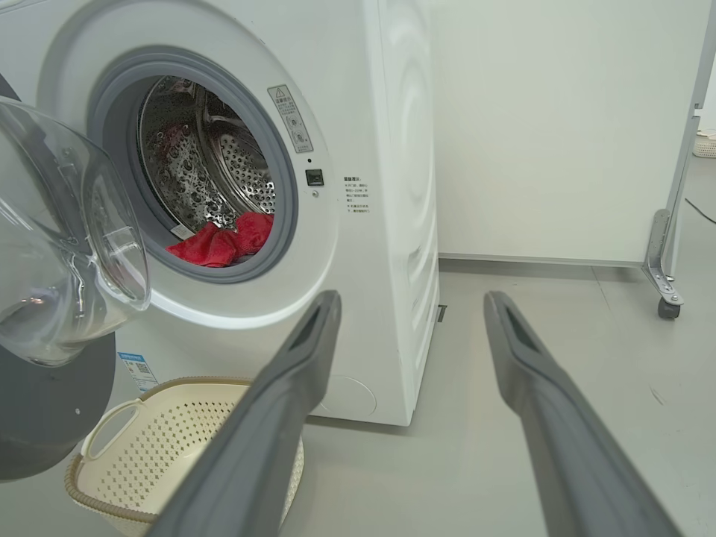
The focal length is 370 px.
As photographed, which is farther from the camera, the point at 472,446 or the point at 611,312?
the point at 611,312

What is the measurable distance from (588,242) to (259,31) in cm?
89.7

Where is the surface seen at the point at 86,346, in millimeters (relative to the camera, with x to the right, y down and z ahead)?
(-296, 86, 421)

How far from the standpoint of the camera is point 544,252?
97.2 cm

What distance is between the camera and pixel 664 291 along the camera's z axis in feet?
2.58

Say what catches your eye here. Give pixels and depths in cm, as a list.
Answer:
- clothes (223, 239): 67.3 cm

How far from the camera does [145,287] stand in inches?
17.86

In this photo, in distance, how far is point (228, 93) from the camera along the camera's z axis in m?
0.47

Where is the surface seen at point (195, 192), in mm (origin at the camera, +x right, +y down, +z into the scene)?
(-302, -141, 732)

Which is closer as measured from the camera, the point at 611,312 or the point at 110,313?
the point at 110,313

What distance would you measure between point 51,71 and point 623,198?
44.09 inches

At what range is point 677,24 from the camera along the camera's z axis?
0.70 metres

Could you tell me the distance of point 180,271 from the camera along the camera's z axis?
0.62 metres

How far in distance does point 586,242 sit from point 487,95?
459 mm

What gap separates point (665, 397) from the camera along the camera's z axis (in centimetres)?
58.0

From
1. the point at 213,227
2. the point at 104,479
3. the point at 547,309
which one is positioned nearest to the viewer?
the point at 104,479

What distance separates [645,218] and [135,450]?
1.19m

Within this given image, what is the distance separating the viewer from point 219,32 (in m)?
0.44
